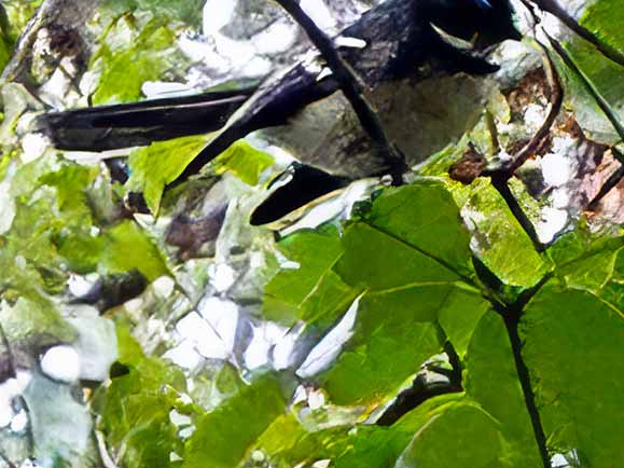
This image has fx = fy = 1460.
Estimate the distance between the camera and the green leaf located at (598, 387).
=> 312 millimetres.
The small black and white bird located at (310, 104) is how far from the camera?
=> Approximately 374 millimetres.
Tell me if the thin twig located at (310, 32) is beyond 870 millimetres from the camera. Answer yes or no.
=> No.
Depth estimate for point (591, 90), please.
=> 353 millimetres.
What's the depth of point (477, 27) in this frame?
=> 372 millimetres.
depth of point (294, 325)
=> The depth is 364 millimetres.
